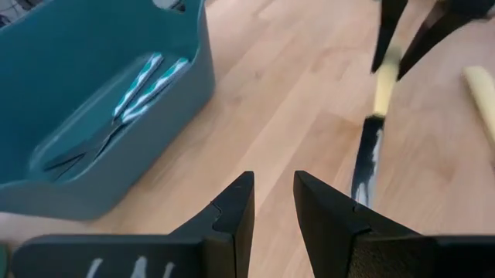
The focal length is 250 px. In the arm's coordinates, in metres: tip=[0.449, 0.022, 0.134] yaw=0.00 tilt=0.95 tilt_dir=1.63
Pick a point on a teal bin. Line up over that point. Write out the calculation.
Teal bin: at (101, 92)
Going straight down, the gripper lands at: (275, 249)
Error right in the picture ≈ -0.235 m
Error up in the picture ≈ 0.214 m
Picture right, in the arm's axes = (cos(yaw), sin(yaw)) = (cos(0.00), sin(0.00)) = (1.000, 0.000)
Picture up, in the arm's axes = (-sin(yaw), cos(yaw)) = (0.000, 1.000)
Move = error right · picture right + error up · picture up = -0.235 · (1.000, 0.000) + 0.214 · (0.000, 1.000) = (-0.235, 0.214) m
Goal = tip + move = (0.449, 0.022) + (-0.235, 0.214) = (0.214, 0.236) m
Distance to move = √((-0.235)² + 0.214²) = 0.318 m
Lined up to begin with (within 0.02 m)? 0.318 ≥ 0.02, so no
